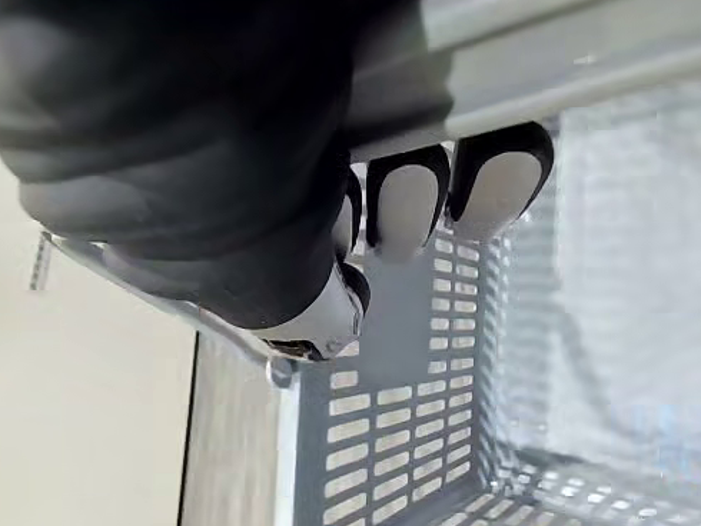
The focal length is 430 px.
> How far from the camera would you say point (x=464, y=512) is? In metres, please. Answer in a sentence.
The camera sees point (x=464, y=512) at a depth of 0.273 metres.
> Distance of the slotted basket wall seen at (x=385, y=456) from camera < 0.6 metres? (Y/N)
Y
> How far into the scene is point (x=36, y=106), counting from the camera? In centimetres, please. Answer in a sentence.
Point (x=36, y=106) appears at a camera distance of 4.5 centimetres.
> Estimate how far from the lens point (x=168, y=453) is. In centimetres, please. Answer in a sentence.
Measured from the camera, point (x=168, y=453) is 194.2 centimetres away.
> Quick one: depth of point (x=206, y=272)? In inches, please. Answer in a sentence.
The depth of point (x=206, y=272) is 2.7 inches.
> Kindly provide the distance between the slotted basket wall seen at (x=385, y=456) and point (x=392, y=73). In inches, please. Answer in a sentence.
Measured point to point, the slotted basket wall seen at (x=385, y=456) and point (x=392, y=73) are 9.1 inches apart.
